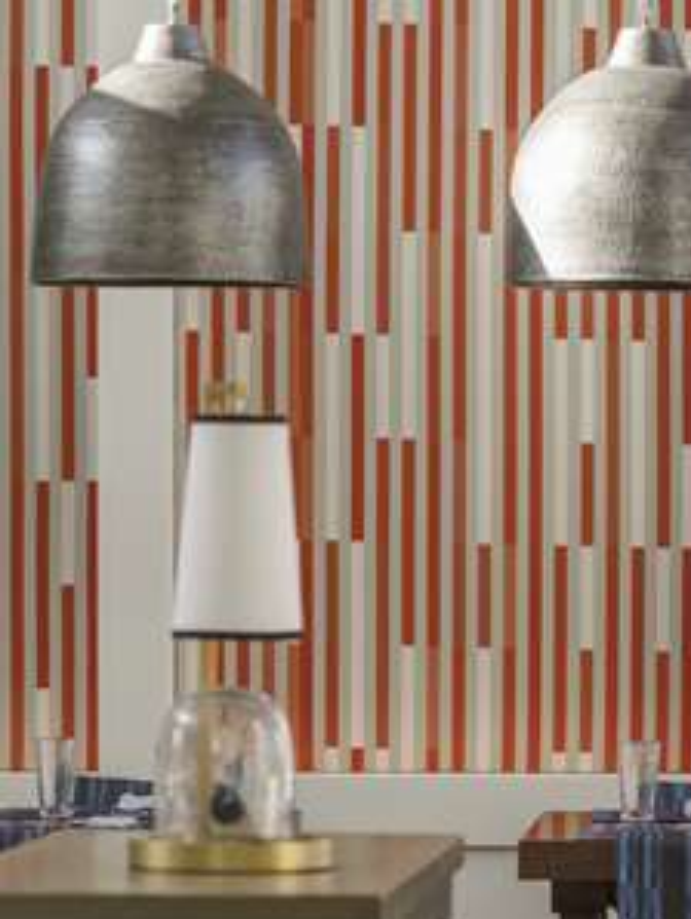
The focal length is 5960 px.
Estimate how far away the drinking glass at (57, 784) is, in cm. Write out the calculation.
Endpoints: (54, 735), (54, 823)
Physical size ≈ 18.1 cm
Size in the image = 823 − 735 = 88 px
Distance from the camera = focal length × physical size ÷ size in the image = 5960 × 18.1 ÷ 88 = 1225.9 cm
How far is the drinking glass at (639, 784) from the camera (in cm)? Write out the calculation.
Endpoints: (641, 740), (635, 820)
Physical size ≈ 16.5 cm
Size in the image = √((641 − 635)² + (820 − 740)²) = 80 px
Distance from the camera = focal length × physical size ÷ size in the image = 5960 × 16.5 ÷ 80 = 1229.2 cm
